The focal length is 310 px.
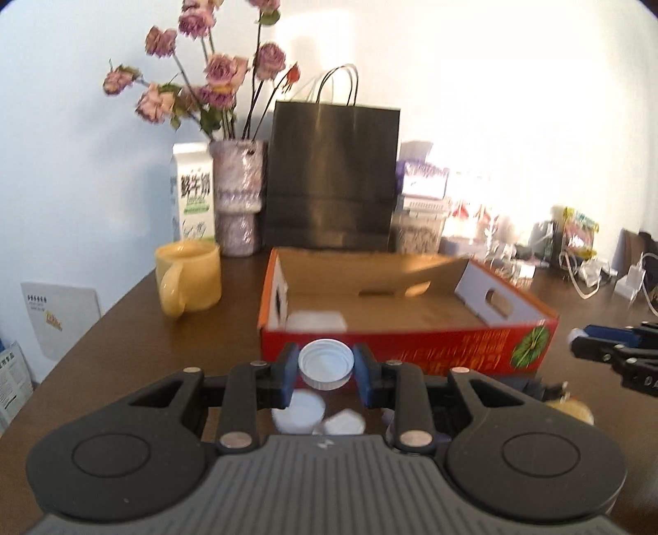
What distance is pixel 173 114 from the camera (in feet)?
1.488

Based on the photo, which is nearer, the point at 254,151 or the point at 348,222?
the point at 254,151

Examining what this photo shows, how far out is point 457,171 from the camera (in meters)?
0.680

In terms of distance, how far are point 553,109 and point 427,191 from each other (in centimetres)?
59.1

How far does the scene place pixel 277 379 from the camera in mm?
97

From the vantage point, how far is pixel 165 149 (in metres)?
0.636

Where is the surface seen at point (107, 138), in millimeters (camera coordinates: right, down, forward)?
(-582, -363, 603)

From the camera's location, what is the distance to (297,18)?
54.4cm

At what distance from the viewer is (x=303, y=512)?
3.9cm

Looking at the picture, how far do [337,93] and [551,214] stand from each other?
72.5cm

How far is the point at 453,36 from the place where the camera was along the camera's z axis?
56.9 centimetres

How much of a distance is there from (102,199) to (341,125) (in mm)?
658

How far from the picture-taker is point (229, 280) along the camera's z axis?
0.509 metres

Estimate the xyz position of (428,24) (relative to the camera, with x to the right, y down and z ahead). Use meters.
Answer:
(0.261, -0.639, 0.556)

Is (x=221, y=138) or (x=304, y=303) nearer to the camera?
(x=304, y=303)

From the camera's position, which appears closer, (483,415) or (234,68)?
(483,415)

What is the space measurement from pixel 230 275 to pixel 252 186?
7.31 inches

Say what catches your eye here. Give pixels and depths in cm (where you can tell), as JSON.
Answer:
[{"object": "red cardboard box", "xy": [395, 346], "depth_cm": 25.3}, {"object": "white bottle cap", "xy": [326, 363]}, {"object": "yellow mug", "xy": [189, 277], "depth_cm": 37.2}, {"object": "flower vase", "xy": [237, 198], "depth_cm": 57.5}, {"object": "milk carton", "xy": [192, 194], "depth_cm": 51.9}, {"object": "black paper bag", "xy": [331, 177], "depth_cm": 59.0}]
